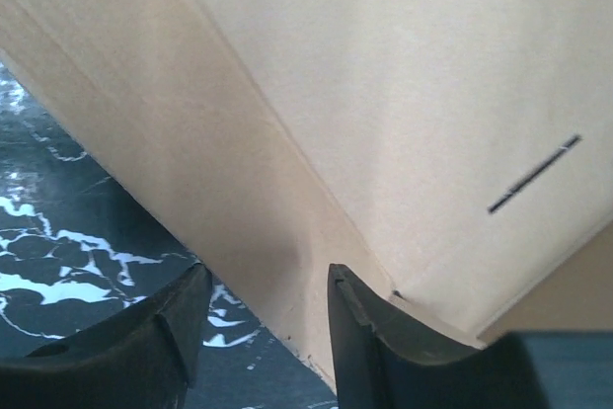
If you stood in front of the camera facing into its lens, which hand would be on the side of the slit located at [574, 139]: right or left?
left
If this picture were projected onto a screen, which side would the slit be on for the audience in front: right or left?
right
